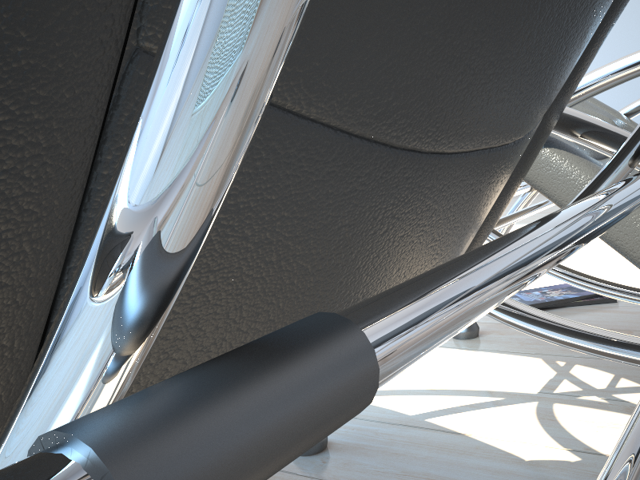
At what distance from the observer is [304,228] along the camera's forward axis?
1.14 ft

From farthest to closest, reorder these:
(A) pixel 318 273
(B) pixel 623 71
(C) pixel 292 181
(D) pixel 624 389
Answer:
(D) pixel 624 389 > (B) pixel 623 71 > (A) pixel 318 273 > (C) pixel 292 181

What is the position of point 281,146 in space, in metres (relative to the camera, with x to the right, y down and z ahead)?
(-0.02, -0.04, 0.30)

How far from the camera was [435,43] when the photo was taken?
12.7 inches

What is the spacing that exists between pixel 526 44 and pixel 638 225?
2.25 feet

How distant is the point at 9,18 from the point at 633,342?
0.74 meters

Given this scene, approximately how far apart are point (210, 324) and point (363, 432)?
1115 mm

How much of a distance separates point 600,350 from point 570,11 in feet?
1.60

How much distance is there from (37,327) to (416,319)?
154mm

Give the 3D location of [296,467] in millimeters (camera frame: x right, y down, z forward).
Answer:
(-41, 409, 1284)

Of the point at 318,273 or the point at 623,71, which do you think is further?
the point at 623,71

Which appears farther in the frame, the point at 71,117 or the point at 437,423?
the point at 437,423

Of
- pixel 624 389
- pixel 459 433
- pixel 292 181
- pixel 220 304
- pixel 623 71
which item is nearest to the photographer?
pixel 292 181

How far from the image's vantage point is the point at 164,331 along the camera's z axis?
13.1 inches

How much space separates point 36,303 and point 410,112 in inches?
7.4

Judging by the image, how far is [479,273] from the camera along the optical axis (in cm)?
27

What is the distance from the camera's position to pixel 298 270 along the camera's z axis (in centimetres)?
37

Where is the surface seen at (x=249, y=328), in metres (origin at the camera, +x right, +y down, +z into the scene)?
(-0.04, 0.05, 0.37)

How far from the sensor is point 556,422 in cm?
135

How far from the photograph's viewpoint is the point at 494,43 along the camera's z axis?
36 cm

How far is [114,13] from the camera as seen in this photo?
0.73ft

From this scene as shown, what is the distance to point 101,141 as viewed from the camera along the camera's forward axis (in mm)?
258

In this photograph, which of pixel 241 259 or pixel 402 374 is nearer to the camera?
pixel 241 259
